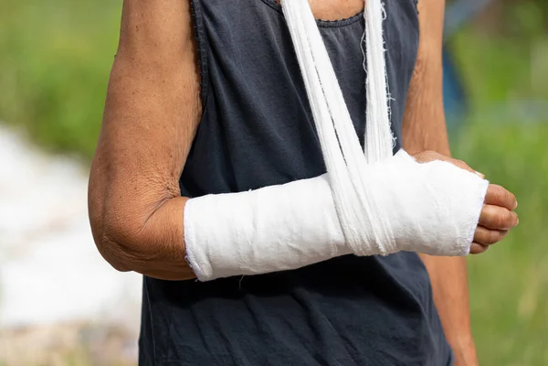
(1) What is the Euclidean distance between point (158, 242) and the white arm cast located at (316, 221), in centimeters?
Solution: approx 14.3cm
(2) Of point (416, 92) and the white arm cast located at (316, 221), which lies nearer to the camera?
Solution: Should be the white arm cast located at (316, 221).
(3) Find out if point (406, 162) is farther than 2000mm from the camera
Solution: No
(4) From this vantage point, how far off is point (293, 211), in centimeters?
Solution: Roughly 110.6cm from the viewpoint.
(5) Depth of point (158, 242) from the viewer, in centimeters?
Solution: Depth: 109.6cm.
